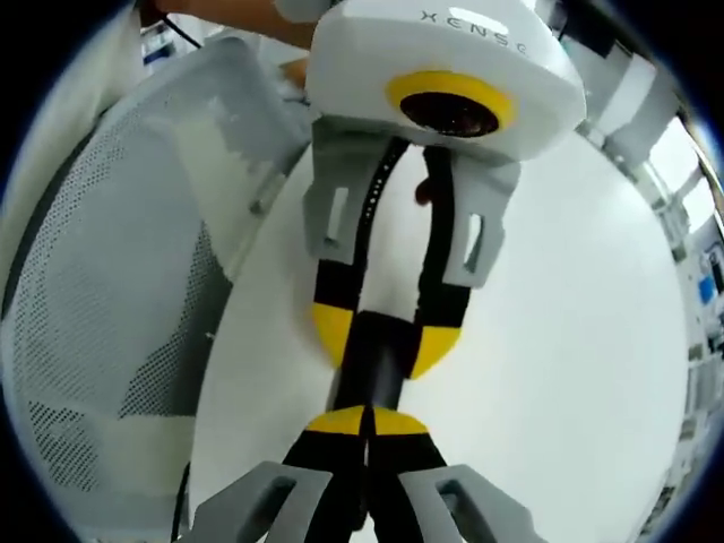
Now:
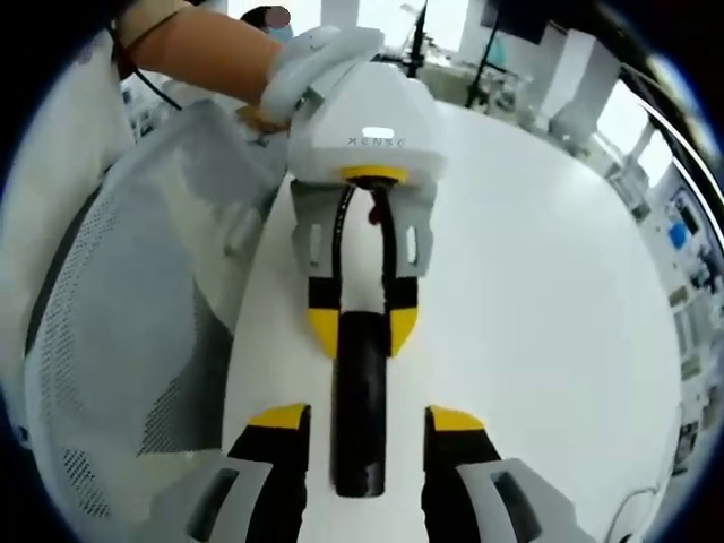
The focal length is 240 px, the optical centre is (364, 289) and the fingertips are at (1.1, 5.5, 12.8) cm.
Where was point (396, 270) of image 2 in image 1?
[444, 273]
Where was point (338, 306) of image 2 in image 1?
[355, 303]
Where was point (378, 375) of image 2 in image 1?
[390, 396]
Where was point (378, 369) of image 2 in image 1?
[392, 389]
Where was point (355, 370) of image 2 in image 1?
[363, 385]
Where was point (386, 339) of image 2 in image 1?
[410, 358]
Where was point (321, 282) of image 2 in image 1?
[336, 268]
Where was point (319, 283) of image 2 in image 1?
[333, 269]
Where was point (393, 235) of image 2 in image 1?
[450, 219]
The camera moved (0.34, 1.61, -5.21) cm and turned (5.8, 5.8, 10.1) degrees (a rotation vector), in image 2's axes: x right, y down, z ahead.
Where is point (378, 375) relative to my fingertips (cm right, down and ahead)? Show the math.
In image 1: (390, 396)
Lens distortion: too large to triangulate
Depth by eye: about 18.2 cm
Right of the camera: about 1.1 cm
Down from the camera: about 6.8 cm
Offset = (right, down, depth) - fingertips = (1.1, 6.8, 18.2) - (1.1, 5.5, 12.8) = (0.0, 1.3, 5.4) cm
Would closing now pinch that exact spot? no
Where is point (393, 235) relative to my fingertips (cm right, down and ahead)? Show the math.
In image 1: (450, 219)
Lens distortion: too large to triangulate
Depth by eye: about 15.4 cm
Right of the camera = (x - centre x) * depth / focal length = (393 - 364) * 15.4 / 240 = 1.9 cm
Down from the camera = (y - centre y) * depth / focal length = (235 - 289) * 15.4 / 240 = -3.5 cm
Offset = (right, down, depth) - fingertips = (1.9, -3.5, 15.4) - (1.1, 5.5, 12.8) = (0.8, -9.0, 2.6) cm
Would closing now pinch that exact spot? no
